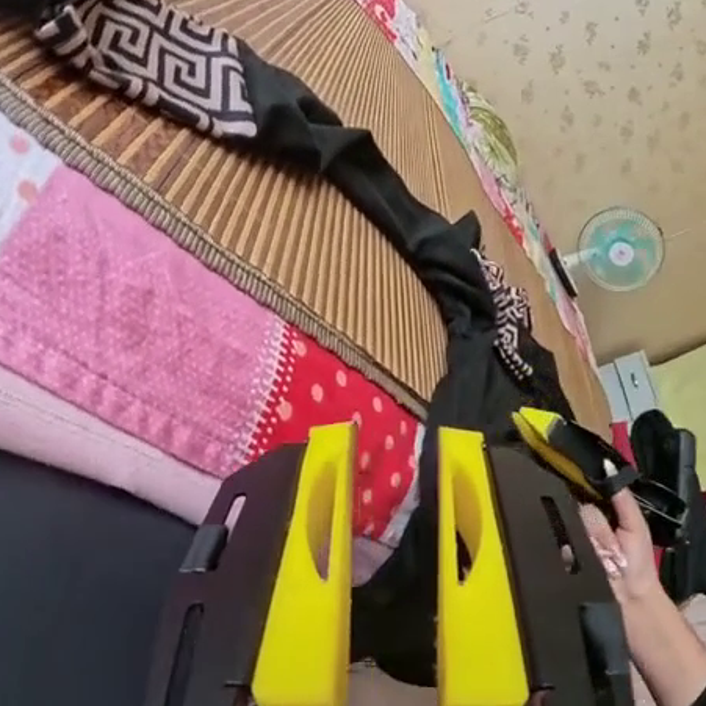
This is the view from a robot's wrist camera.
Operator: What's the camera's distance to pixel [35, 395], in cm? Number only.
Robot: 16.1
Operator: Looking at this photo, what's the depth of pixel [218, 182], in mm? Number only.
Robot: 293
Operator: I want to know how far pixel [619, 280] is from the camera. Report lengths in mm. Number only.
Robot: 2176
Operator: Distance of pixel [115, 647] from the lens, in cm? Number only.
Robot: 14.6
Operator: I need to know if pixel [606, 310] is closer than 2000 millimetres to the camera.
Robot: Nope.
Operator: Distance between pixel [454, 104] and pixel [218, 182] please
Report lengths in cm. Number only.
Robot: 166.6
